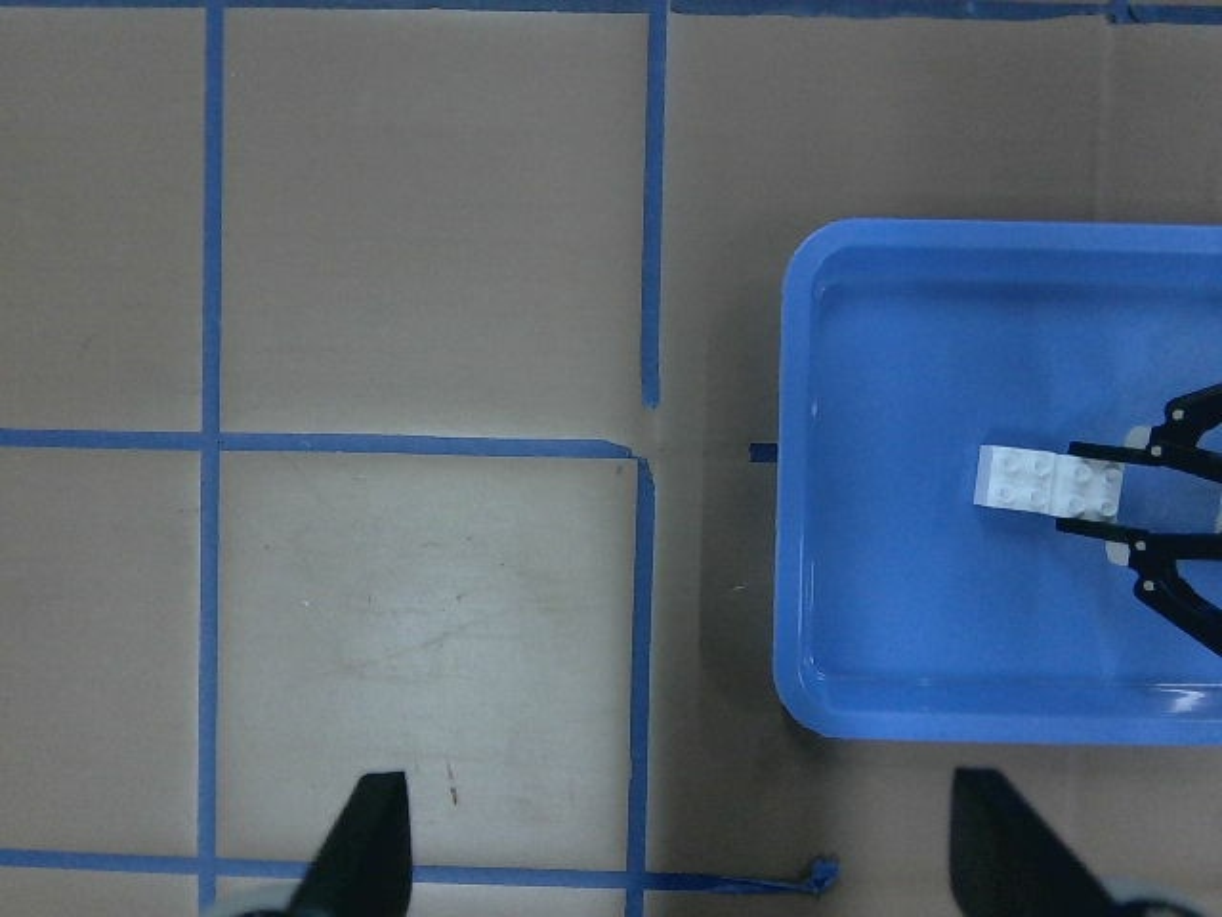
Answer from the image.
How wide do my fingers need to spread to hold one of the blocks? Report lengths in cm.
A gripper closing on one of the blocks needs an opening of about 3.4 cm.
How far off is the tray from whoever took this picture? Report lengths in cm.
The camera is separated from the tray by 48.4 cm.
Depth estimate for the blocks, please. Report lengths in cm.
From where the picture was taken, the blocks are about 45.9 cm away.
